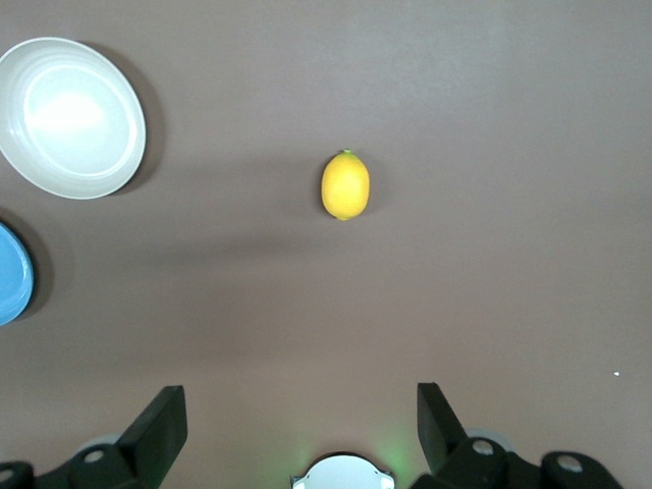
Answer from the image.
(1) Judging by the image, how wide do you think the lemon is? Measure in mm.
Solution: Probably around 73 mm.
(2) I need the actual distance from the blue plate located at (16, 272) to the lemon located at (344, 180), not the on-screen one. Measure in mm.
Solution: Roughly 494 mm.
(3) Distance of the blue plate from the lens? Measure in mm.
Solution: 567 mm from the camera.
